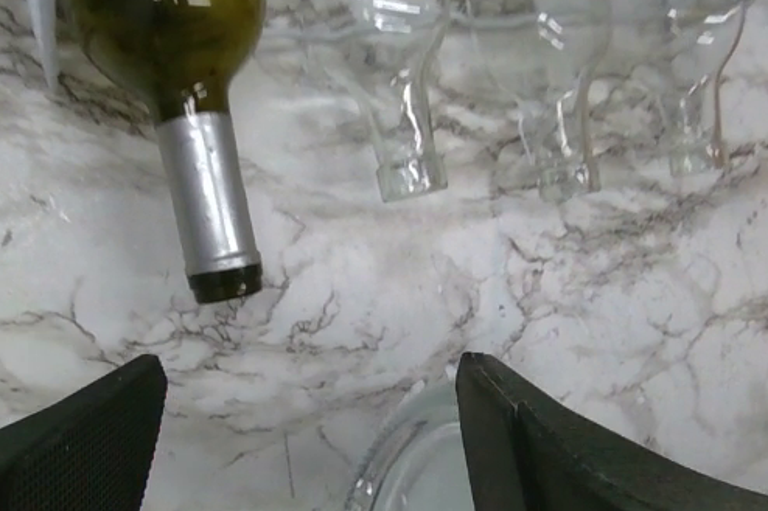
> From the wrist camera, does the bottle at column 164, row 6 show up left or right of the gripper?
left
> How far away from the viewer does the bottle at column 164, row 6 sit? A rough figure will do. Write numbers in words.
two hundred twenty-nine millimetres
